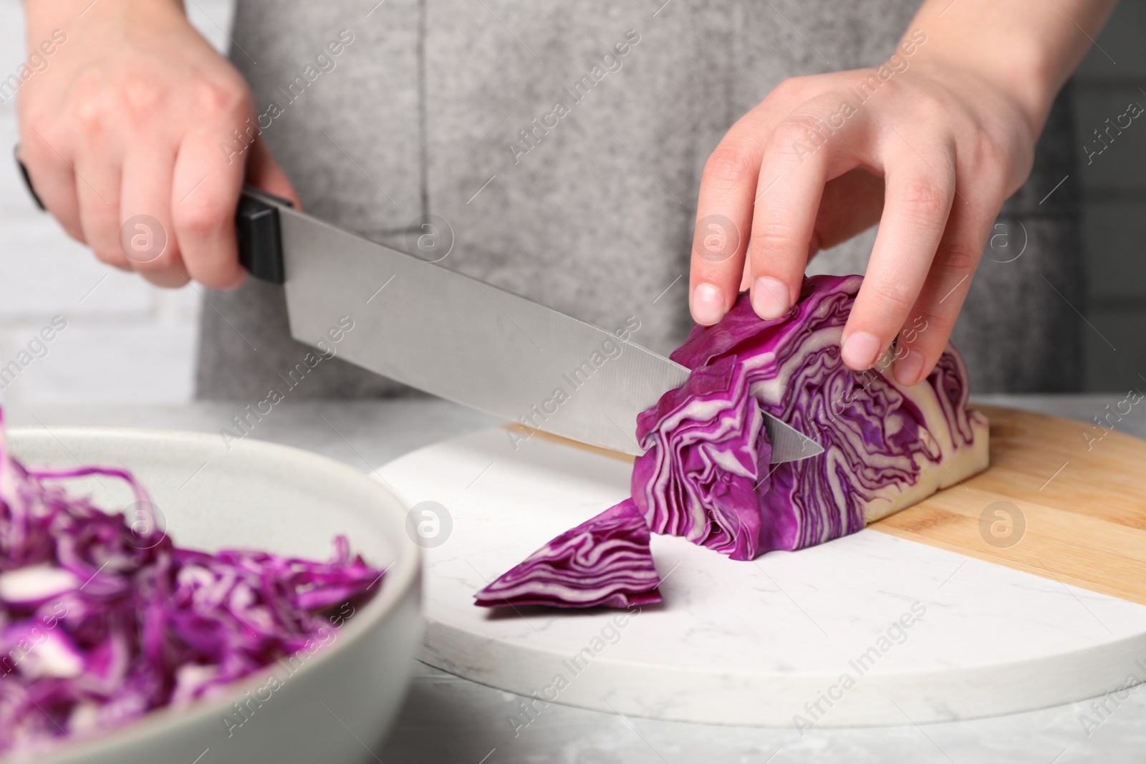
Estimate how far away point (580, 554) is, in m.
0.524
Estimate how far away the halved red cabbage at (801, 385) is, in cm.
58.4
